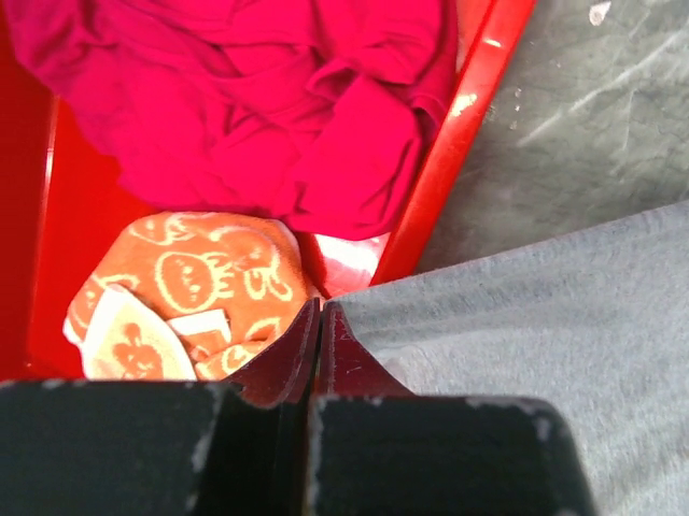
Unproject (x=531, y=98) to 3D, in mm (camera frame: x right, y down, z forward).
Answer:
(97, -84, 216)

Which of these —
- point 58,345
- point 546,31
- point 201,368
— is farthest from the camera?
point 58,345

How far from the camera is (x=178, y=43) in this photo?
21.4 centimetres

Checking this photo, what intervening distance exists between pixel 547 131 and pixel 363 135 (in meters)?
0.098

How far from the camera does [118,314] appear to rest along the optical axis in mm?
304

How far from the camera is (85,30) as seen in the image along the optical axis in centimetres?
23.5

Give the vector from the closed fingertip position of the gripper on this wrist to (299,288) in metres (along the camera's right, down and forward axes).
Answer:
(-0.020, -0.001, 0.104)

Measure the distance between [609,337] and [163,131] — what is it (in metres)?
0.262

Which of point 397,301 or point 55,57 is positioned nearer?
point 397,301

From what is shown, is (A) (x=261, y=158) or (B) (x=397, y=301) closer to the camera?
(B) (x=397, y=301)

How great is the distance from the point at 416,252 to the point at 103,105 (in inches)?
8.53

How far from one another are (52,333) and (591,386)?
403mm

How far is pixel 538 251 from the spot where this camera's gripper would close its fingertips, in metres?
0.100

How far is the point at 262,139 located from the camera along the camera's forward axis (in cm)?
21.9

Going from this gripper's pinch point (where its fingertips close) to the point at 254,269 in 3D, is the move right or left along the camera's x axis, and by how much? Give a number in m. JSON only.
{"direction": "left", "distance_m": 0.050}

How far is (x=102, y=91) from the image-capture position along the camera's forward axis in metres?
0.254

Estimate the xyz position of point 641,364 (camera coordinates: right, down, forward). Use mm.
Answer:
(153, 53, 213)

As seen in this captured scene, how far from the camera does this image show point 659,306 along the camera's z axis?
0.655 ft

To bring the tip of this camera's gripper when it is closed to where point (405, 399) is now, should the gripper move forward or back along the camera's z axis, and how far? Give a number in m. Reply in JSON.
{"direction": "back", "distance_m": 0.116}

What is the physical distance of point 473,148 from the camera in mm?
231

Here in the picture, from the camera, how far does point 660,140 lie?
0.674 ft

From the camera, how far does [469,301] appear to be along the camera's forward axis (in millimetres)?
195

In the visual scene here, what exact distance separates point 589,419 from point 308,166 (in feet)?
0.666

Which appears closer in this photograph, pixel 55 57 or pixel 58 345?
pixel 55 57

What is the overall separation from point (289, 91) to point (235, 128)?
0.041 metres

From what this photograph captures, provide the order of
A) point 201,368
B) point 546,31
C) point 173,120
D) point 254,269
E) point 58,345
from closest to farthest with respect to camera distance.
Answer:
point 546,31
point 173,120
point 254,269
point 201,368
point 58,345

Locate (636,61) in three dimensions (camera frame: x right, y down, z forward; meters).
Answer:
(0.141, -0.096, 0.200)
